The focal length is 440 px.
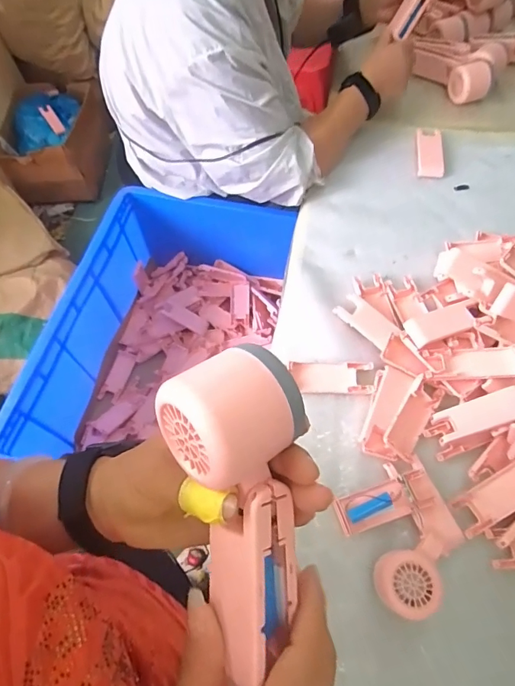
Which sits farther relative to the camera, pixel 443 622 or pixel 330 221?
pixel 330 221

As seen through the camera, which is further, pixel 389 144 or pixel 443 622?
pixel 389 144

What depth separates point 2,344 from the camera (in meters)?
1.19

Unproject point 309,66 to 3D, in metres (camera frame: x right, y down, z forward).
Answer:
(0.147, -0.783, 1.242)

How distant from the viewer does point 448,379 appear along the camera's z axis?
0.52 meters

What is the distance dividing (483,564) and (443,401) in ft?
0.58

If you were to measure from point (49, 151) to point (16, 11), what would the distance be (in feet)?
1.42

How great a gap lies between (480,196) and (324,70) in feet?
2.67

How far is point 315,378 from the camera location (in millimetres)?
551

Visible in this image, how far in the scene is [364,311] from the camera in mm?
571

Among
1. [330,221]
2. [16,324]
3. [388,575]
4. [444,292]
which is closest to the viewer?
[388,575]

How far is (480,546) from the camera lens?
1.509 ft

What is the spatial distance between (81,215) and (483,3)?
134.2cm

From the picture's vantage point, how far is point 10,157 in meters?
1.42

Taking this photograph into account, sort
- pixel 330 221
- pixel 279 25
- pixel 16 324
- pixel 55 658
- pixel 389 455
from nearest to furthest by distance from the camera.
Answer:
pixel 55 658 < pixel 389 455 < pixel 330 221 < pixel 279 25 < pixel 16 324

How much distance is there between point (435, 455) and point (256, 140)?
0.48 m

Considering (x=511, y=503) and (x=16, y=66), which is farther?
(x=16, y=66)

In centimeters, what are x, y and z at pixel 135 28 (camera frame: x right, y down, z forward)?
(-15.8, -41.0, 57.1)

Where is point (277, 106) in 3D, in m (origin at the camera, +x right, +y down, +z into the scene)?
(0.028, -0.336, 0.622)

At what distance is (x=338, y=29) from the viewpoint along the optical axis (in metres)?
0.80

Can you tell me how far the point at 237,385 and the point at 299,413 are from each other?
0.04m

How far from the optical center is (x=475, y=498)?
47.7 centimetres

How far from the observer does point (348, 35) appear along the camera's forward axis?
80.5 cm
